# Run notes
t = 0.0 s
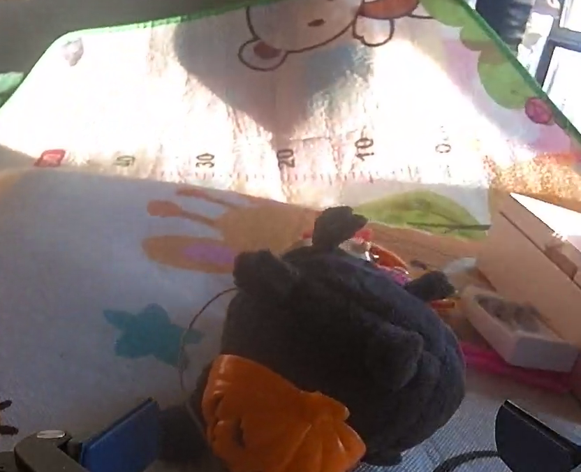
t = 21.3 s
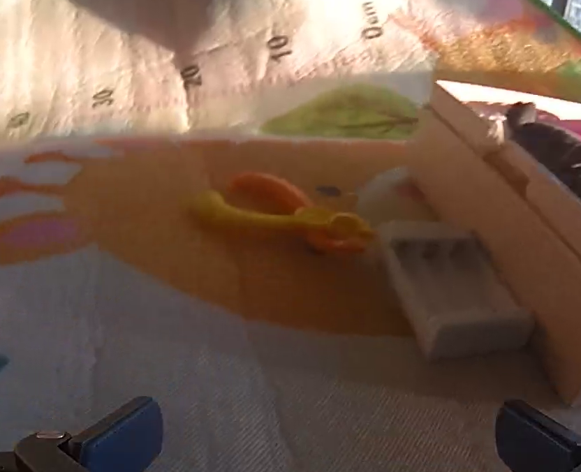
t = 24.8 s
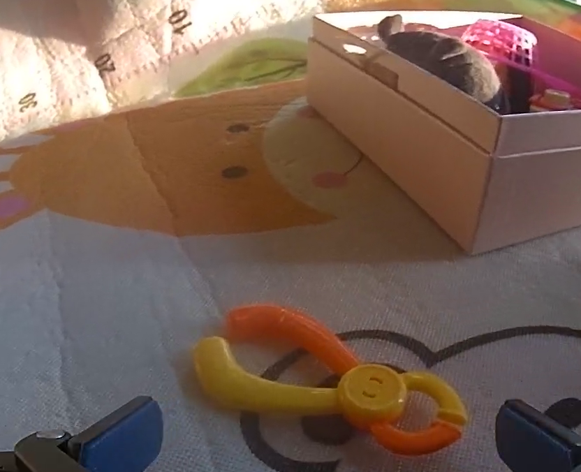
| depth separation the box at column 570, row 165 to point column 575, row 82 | 0.135 meters |
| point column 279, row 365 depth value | 0.181 meters |
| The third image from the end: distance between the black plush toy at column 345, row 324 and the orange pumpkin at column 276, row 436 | 0.040 meters |
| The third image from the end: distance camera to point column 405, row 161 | 0.636 meters |
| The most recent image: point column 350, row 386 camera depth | 0.158 meters |
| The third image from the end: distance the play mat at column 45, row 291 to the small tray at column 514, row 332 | 0.244 meters |
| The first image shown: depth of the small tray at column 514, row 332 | 0.265 meters |
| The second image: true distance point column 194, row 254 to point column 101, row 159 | 0.115 meters |
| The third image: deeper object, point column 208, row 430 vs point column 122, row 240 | point column 122, row 240 |
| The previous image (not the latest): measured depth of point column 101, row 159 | 0.308 meters |
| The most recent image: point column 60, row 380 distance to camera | 0.171 meters |
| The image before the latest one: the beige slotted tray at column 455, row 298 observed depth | 0.208 meters |
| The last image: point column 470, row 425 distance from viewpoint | 0.157 meters |
